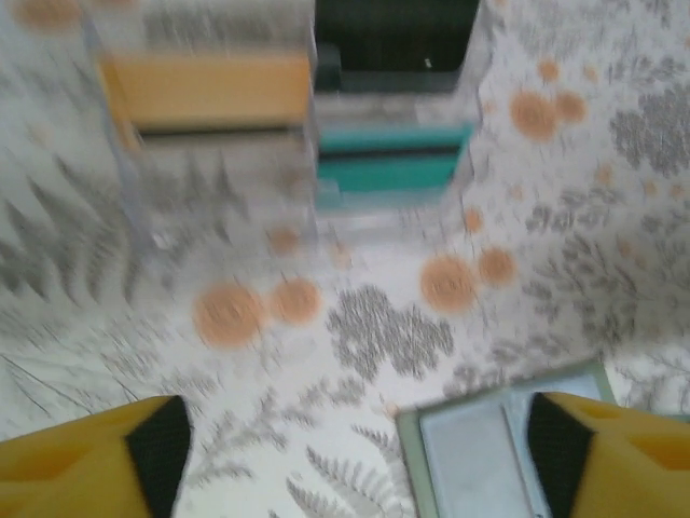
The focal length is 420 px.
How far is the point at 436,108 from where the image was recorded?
1.083ft

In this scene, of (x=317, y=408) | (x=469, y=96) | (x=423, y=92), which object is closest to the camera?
(x=423, y=92)

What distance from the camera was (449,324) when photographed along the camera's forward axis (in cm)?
28.4

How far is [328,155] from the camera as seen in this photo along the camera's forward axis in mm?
225

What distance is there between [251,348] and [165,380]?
0.050m

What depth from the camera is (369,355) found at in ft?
0.873

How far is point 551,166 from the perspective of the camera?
34.2 centimetres

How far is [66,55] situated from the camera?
0.274m

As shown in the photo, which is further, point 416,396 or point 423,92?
point 416,396

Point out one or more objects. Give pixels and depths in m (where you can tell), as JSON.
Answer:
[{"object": "yellow-orange credit card", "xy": [206, 92], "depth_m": 0.201}, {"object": "clear tray", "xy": [226, 189]}]

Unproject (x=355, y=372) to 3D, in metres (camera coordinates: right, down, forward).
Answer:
(0.004, 0.070, 0.261)

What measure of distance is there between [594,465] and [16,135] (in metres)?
0.324

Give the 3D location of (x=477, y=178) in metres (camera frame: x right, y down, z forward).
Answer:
(0.098, -0.062, 0.321)

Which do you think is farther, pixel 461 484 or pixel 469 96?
pixel 469 96

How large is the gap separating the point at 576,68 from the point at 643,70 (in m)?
0.078

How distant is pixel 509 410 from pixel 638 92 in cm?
32.8

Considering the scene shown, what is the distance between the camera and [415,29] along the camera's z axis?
0.680 ft

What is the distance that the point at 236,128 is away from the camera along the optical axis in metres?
0.214
